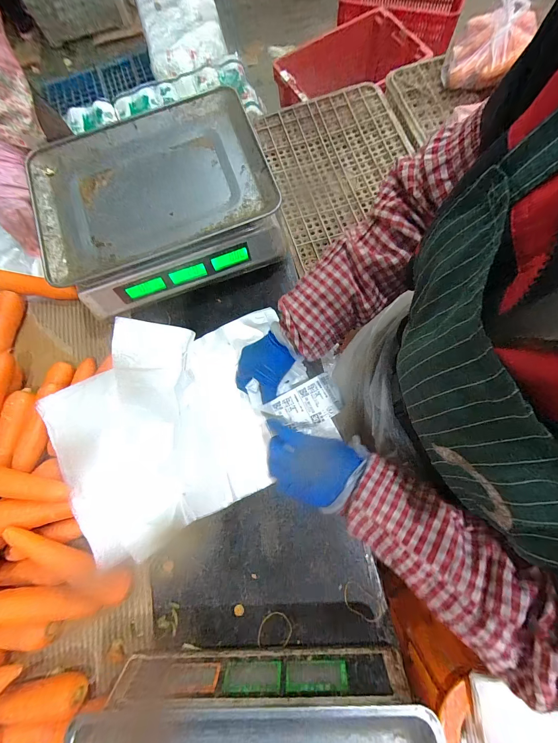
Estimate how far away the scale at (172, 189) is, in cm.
44.0
